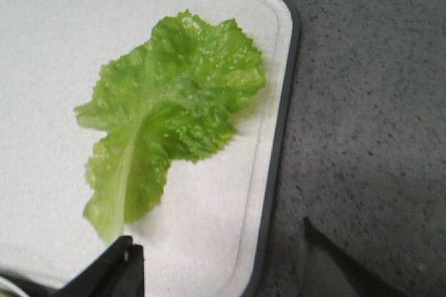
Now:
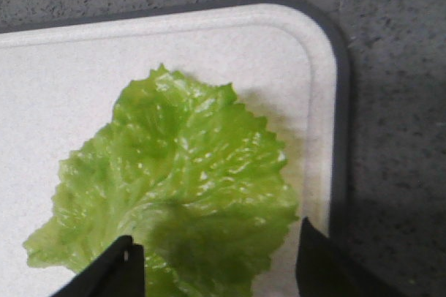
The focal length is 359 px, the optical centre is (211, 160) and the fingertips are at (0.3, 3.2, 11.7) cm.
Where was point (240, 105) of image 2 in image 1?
[239, 29]
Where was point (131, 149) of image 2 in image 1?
[162, 55]
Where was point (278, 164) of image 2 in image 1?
[258, 62]
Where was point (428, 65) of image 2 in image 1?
[341, 33]
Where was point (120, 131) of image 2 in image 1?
[156, 43]
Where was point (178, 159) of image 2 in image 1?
[193, 61]
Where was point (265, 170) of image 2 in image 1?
[250, 66]
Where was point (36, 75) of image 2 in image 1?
[85, 11]
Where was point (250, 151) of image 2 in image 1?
[241, 57]
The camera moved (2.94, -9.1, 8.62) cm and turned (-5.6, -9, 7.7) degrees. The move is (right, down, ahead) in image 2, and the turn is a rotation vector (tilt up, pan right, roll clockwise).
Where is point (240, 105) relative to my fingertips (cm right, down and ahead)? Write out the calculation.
Same point in image 1: (239, 29)
Lens distortion: small
With the camera's turn undone = (239, 29) rotated by (5.6, 9, -7.7) degrees = (278, -22)
Parallax in y = -22 - 105 = -127 px
Pixels from centre = -22 - 160 = -182 px
Depth = (focal length * move down - pixels from centre * move ahead) / parallax = (359 * (-9.1) - (-182) * 8.62) / (-127) = (-3266.9 - (-1568.84)) / (-127) = -1698.06 / (-127) = 13.4 cm
Right of the camera = (x - centre x) * depth / focal length = (240 - 211) * 13.4 / 359 = 1.1 cm
Down from the camera = (y - centre y) * depth / focal length = (105 - 160) * 13.4 / 359 = -2.1 cm
Offset = (right, down, depth) - fingertips = (1.1, -2.1, 13.4) - (0.3, 3.2, 11.7) = (0.8, -5.3, 1.7) cm
Between the fingers? no
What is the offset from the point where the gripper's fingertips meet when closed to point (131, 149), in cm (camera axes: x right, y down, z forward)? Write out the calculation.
Same point in image 1: (162, 55)
Lens distortion: small
With the camera's turn undone = (162, 55) rotated by (5.6, 9, -7.7) degrees = (202, 21)
Parallax in y = 21 - 149 = -128 px
Pixels from centre = 21 - 160 = -139 px
Depth = (focal length * move down - pixels from centre * move ahead) / parallax = (359 * (-9.1) - (-139) * 8.62) / (-128) = (-3266.9 - (-1198.18)) / (-128) = -2068.72 / (-128) = 16.2 cm
Right of the camera = (x - centre x) * depth / focal length = (131 - 211) * 16.2 / 359 = -3.6 cm
Down from the camera = (y - centre y) * depth / focal length = (149 - 160) * 16.2 / 359 = -0.5 cm
Offset = (right, down, depth) - fingertips = (-3.6, -0.5, 16.2) - (0.3, 3.2, 11.7) = (-3.9, -3.7, 4.5) cm
Between the fingers? no
